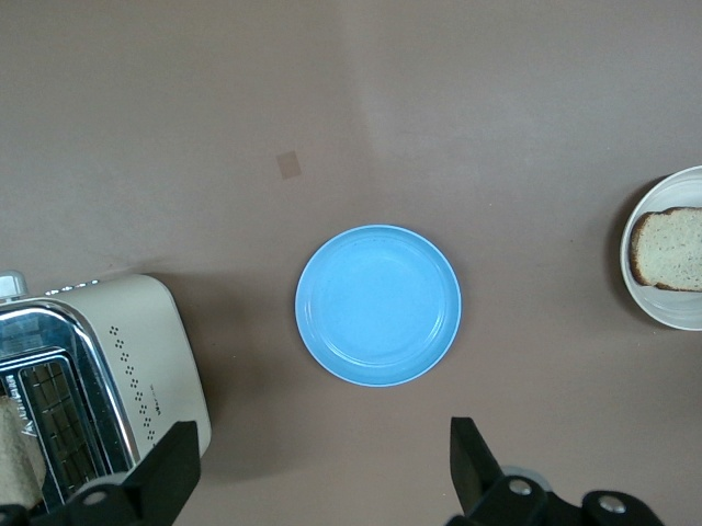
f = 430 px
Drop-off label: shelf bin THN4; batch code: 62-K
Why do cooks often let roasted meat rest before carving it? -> Resting helps the meat hold on to more of its juices when it is cut.
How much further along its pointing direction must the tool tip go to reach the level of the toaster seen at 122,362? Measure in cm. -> 21.5
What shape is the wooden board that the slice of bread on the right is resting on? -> The bread on the right is on a round white plate, not a wooden board.
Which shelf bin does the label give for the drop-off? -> Shelf bin THN4
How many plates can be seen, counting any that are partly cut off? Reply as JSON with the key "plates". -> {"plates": 2}
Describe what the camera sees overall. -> The camera looks down on a plain greyish-beige surface with an empty blue plate near the middle. A white and silver toaster with bread in it is at the lower left, and a slice of bread sits on a white plate at the right edge. Two black gripper fingers show along the bottom.
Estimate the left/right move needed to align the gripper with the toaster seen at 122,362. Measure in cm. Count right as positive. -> -20.1
